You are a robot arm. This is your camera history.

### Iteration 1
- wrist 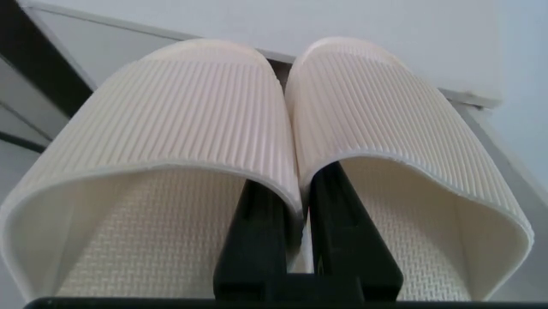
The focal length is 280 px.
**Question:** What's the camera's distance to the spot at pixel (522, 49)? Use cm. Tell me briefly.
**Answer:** Depth: 37.0 centimetres.


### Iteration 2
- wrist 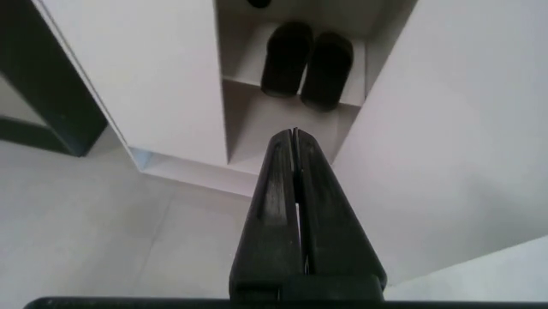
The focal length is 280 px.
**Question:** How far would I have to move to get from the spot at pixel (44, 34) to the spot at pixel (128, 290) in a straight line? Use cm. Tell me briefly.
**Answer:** They're about 60.7 centimetres apart.


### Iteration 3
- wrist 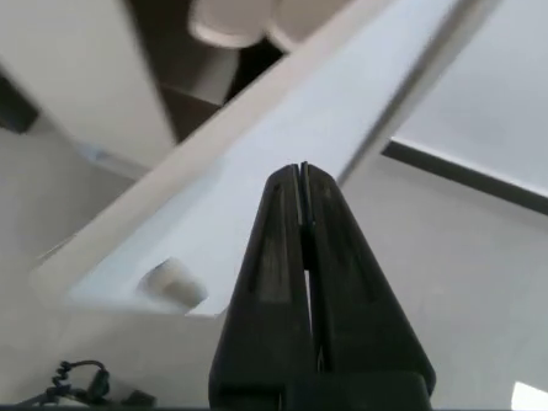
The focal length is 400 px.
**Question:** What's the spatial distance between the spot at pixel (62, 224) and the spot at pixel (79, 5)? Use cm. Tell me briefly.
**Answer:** 60.1 centimetres or so.

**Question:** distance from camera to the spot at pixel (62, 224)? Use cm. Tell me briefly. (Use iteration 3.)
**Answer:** The camera is 89.6 centimetres from the spot at pixel (62, 224).

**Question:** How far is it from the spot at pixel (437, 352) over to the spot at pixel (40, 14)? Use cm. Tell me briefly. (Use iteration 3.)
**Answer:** Roughly 84.7 centimetres in a straight line.

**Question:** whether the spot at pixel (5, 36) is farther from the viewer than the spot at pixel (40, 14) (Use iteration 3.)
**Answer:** yes

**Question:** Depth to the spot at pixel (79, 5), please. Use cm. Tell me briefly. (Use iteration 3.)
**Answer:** Approximately 42.2 centimetres.

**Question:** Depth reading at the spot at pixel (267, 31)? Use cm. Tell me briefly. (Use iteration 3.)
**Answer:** Depth: 39.4 centimetres.

